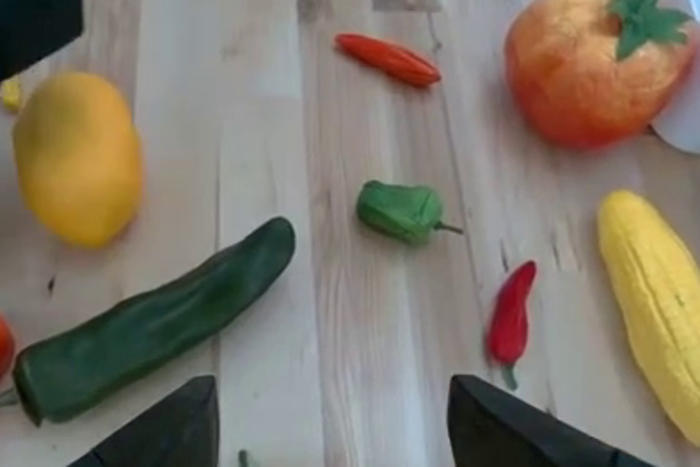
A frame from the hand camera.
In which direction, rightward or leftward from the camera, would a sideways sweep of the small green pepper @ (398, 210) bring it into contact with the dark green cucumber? Leftward
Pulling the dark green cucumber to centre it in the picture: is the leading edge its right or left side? Right
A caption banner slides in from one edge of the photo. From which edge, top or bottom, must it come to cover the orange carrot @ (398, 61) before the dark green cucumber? Top
